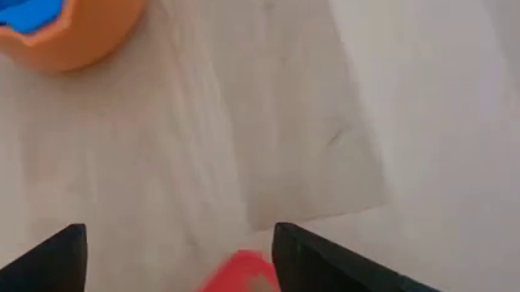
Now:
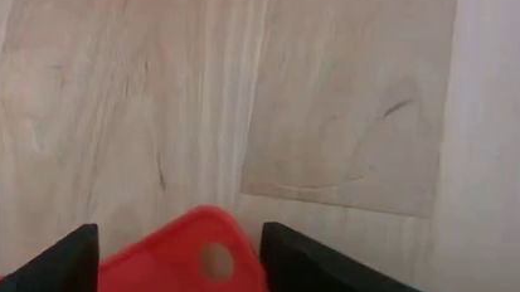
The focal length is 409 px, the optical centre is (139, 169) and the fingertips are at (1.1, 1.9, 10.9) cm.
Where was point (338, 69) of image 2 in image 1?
[285, 126]
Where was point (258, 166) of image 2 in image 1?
[259, 207]
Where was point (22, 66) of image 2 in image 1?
[45, 192]
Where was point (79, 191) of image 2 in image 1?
[131, 267]
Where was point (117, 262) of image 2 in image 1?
out of view
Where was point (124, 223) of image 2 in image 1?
[175, 281]
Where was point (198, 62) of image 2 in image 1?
[184, 145]
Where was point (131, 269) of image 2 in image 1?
out of view
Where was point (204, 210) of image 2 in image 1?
[240, 255]
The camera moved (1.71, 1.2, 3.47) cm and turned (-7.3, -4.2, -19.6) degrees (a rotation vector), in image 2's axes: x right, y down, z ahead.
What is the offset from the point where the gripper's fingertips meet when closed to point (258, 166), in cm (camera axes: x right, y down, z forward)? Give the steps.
Same point in image 1: (259, 207)
Lens distortion: small
Without the rotation = (259, 207) rotated by (7.3, 4.2, 19.6) degrees = (279, 200)
Parallax in y = 200 - 166 = 34 px
Pixels from centre = 200 - 169 = 31 px
Depth = (focal length * move down - pixels from centre * move ahead) / parallax = (409 * 1.2 - 31 * 3.47) / 34 = (490.8 - 107.57) / 34 = 383.23 / 34 = 11.3 cm
Right of the camera = (x - centre x) * depth / focal length = (258 - 139) * 11.3 / 409 = 3.3 cm
Down from the camera = (y - centre y) * depth / focal length = (166 - 169) * 11.3 / 409 = -0.1 cm
From the fingertips = (right, down, depth) - fingertips = (3.3, -0.1, 11.3) - (1.1, 1.9, 10.9) = (2.2, -2.0, 0.4) cm
If I closed now, would that point be between the fingertips? maybe
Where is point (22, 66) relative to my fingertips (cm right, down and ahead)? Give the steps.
Same point in image 1: (45, 192)
Lens distortion: small
Without the rotation = (45, 192) rotated by (7.3, 4.2, 19.6) degrees = (82, 113)
Parallax in x = 82 - 22 = 60 px
Pixels from centre = 82 - 139 = -57 px
Depth = (focal length * move right - pixels from centre * move ahead) / parallax = (409 * 1.71 - (-57) * 3.47) / 60 = (699.39 - (-197.79)) / 60 = 897.18 / 60 = 15.0 cm
Right of the camera = (x - centre x) * depth / focal length = (22 - 139) * 15.0 / 409 = -4.3 cm
Down from the camera = (y - centre y) * depth / focal length = (66 - 169) * 15.0 / 409 = -3.8 cm
From the fingertips = (right, down, depth) - fingertips = (-4.3, -3.8, 15.0) - (1.1, 1.9, 10.9) = (-5.4, -5.7, 4.1) cm
If I closed now, would that point be between the fingertips? no
